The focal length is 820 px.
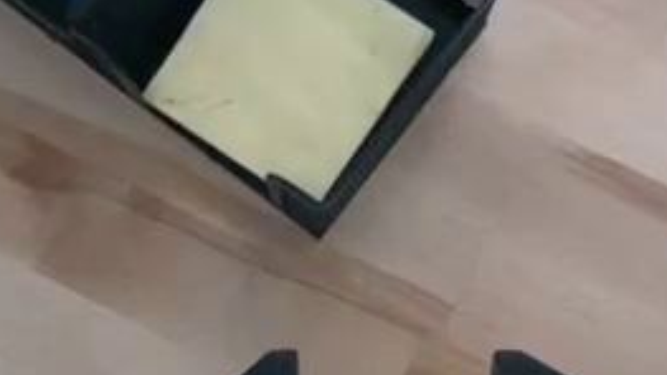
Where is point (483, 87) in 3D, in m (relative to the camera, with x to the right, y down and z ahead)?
(0.057, -0.038, 0.316)

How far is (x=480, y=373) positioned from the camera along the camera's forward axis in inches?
11.49

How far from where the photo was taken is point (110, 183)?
0.307m

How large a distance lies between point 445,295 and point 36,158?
0.523 feet

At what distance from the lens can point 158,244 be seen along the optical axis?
0.302m

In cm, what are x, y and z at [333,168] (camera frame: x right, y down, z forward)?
(0.0, -0.7, 30.0)

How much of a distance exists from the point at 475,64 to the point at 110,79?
0.448ft

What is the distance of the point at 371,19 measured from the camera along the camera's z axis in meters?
0.309

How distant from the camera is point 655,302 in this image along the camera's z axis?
298mm

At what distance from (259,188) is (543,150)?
0.351 ft

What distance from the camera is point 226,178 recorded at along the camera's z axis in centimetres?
30.7

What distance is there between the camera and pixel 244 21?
0.309 m

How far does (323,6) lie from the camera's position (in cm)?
31.0

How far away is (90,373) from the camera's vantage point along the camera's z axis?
11.47 inches

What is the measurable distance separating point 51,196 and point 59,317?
45 mm

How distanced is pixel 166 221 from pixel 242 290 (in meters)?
0.038

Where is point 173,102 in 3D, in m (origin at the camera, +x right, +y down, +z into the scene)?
(-0.059, -0.031, 0.307)

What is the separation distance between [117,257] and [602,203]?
17.9 cm
